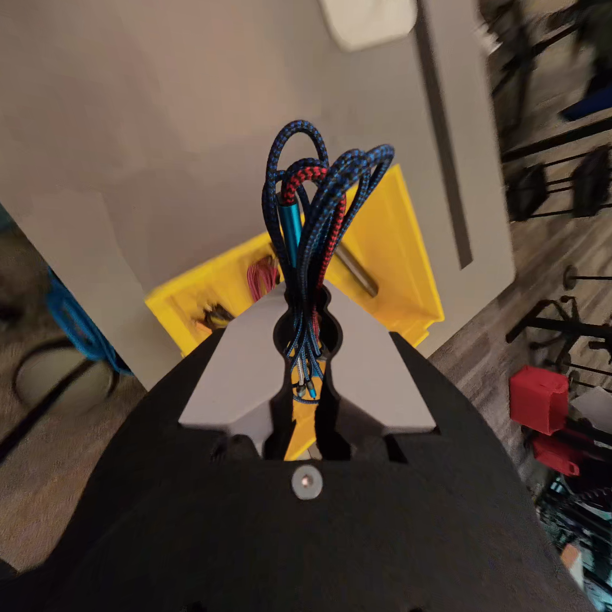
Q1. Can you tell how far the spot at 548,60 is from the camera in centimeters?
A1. 178.0 centimetres

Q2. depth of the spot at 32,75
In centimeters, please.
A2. 21.9 centimetres

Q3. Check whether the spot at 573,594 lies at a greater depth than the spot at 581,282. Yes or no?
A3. no

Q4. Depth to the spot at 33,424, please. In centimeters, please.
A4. 56.6 centimetres

